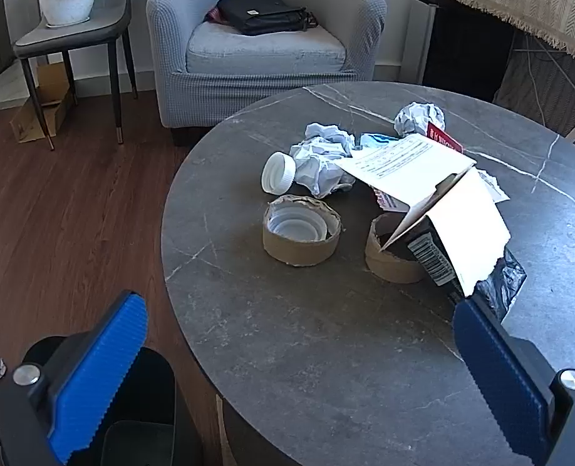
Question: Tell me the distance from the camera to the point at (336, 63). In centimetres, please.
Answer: about 105.9 cm

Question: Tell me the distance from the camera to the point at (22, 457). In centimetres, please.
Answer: about 4.7 cm

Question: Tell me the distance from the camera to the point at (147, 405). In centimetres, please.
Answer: about 56.9 cm

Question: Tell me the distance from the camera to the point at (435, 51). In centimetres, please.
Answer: about 140.8 cm

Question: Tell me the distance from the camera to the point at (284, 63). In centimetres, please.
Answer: about 103.6 cm

